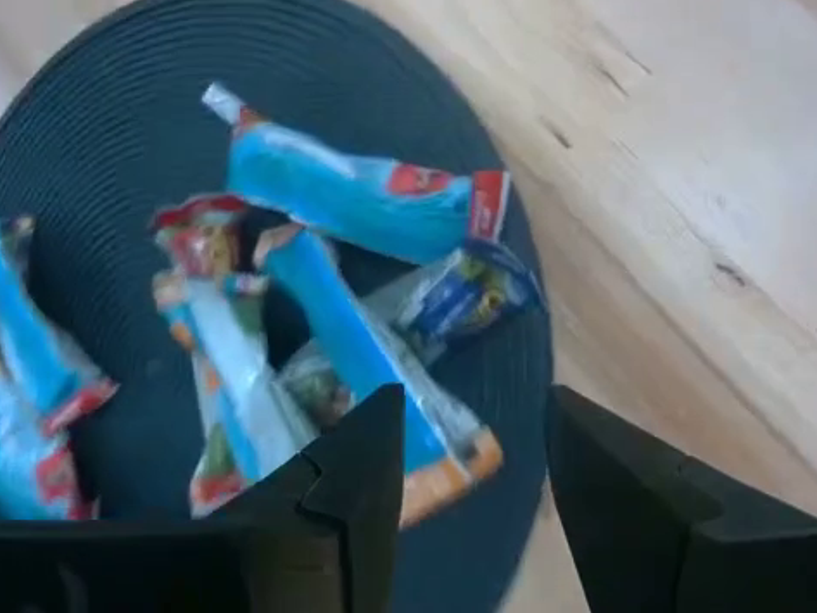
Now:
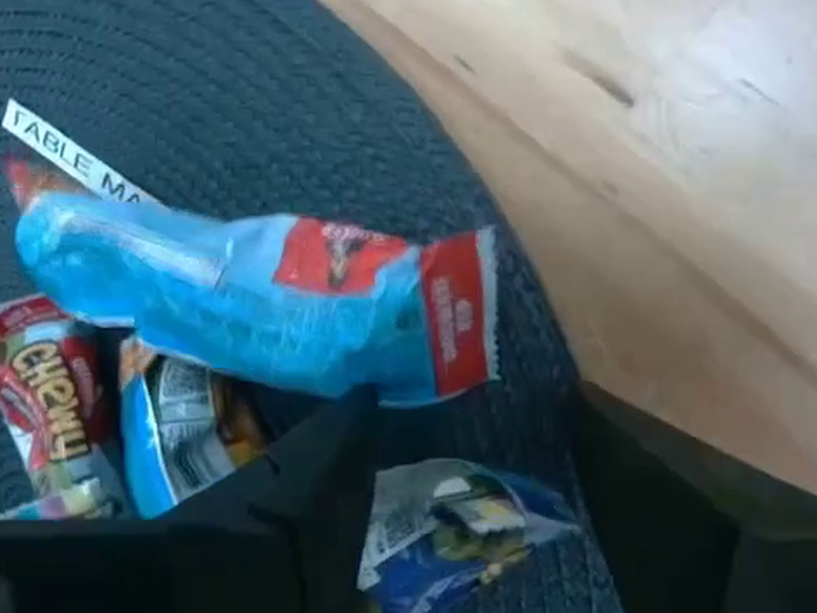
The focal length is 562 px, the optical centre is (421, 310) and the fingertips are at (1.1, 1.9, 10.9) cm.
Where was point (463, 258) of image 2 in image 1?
[493, 185]
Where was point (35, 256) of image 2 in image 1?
[242, 160]
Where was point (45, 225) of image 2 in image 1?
[254, 140]
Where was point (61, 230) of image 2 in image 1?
[265, 144]
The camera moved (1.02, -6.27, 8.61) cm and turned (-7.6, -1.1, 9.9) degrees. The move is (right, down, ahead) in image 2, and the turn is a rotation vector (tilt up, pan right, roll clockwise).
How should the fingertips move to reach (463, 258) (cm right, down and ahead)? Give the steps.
Same point in image 1: (493, 185)
Lens distortion: small
Without the rotation = (493, 185) rotated by (7.6, 1.1, -9.9) degrees = (477, 92)
Parallax in y = 92 - 258 = -166 px
Pixels from centre = 92 - 310 = -218 px
Depth = (focal length · move down - pixels from centre · move ahead) / parallax = (562 · (-6.27) - (-218) · 8.61) / (-166) = (-3523.74 - (-1876.98)) / (-166) = -1646.76 / (-166) = 9.9 cm
Right of the camera = (x - centre x) · depth / focal length = (463 - 421) · 9.9 / 562 = 0.7 cm
Down from the camera = (y - centre y) · depth / focal length = (258 - 310) · 9.9 / 562 = -0.9 cm
From the fingertips = (right, down, depth) - fingertips = (0.7, -0.9, 9.9) - (1.1, 1.9, 10.9) = (-0.4, -2.8, -1.0) cm
If I closed now, would that point be between the fingertips? no
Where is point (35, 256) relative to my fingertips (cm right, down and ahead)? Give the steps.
Same point in image 1: (242, 160)
Lens distortion: small
Without the rotation = (242, 160) rotated by (7.6, 1.1, -9.9) degrees = (216, 112)
Parallax in x = 216 - 35 = 181 px
Pixels from centre = 216 - 421 = -205 px
Depth = (focal length · move right - pixels from centre · move ahead) / parallax = (562 · 1.02 - (-205) · 8.61) / 181 = (573.24 - (-1765.05)) / 181 = 2338.29 / 181 = 12.9 cm
Right of the camera ≈ -9.0 cm
Down from the camera ≈ -1.3 cm
From the fingertips = (right, down, depth) - fingertips = (-9.0, -1.3, 12.9) - (1.1, 1.9, 10.9) = (-10.1, -3.2, 2.0) cm
If I closed now, would that point be between the fingertips? no
